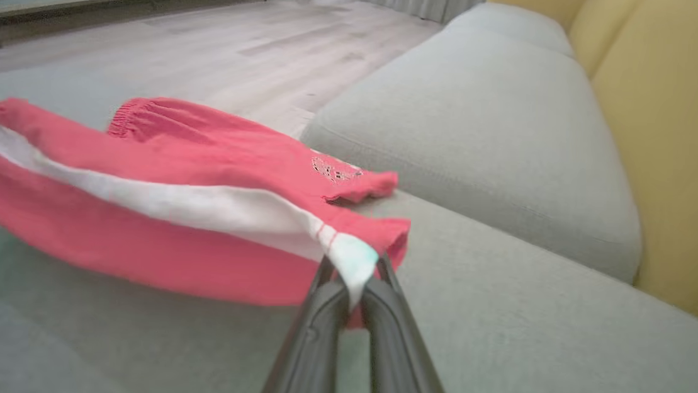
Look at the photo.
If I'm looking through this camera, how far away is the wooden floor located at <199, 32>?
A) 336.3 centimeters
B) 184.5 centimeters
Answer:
B
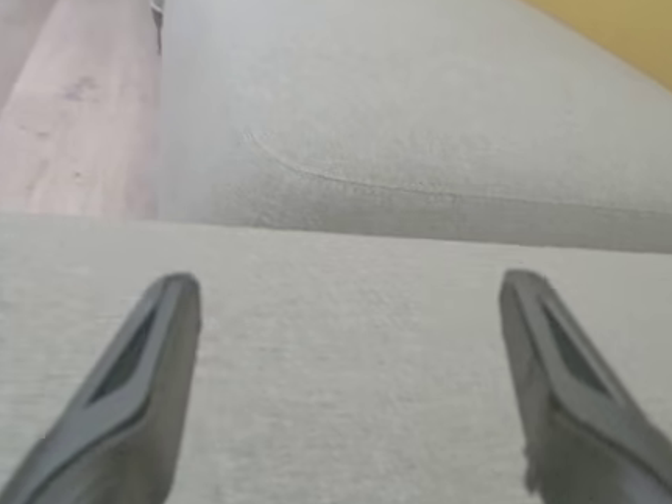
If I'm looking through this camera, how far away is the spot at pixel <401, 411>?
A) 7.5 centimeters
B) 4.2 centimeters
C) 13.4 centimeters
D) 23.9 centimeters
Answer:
D
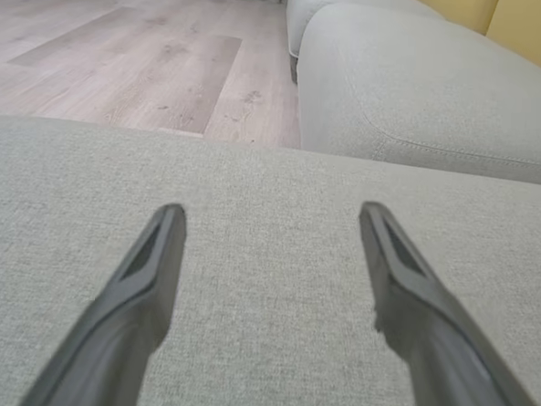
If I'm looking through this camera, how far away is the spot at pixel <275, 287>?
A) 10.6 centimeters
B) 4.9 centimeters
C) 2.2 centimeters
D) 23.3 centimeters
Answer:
D
